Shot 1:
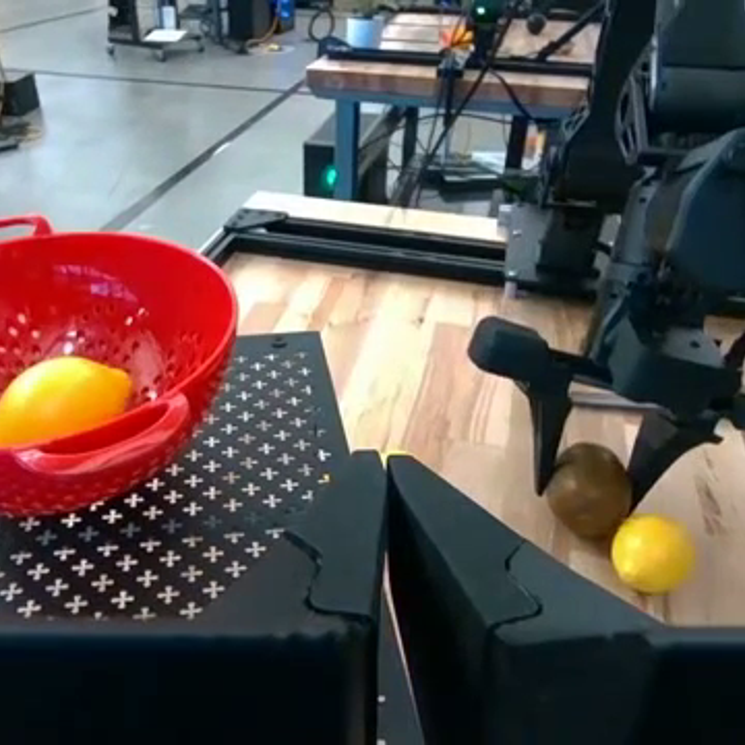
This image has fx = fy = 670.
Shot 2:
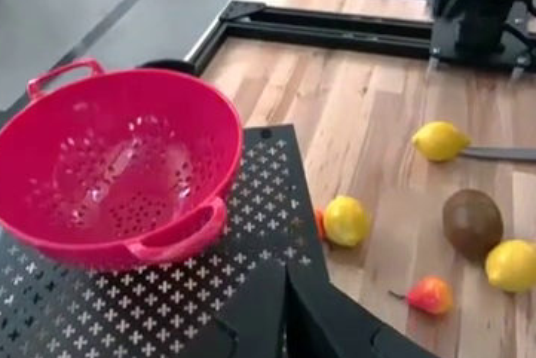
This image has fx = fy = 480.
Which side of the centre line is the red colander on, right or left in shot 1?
Left.
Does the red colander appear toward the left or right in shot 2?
Left.
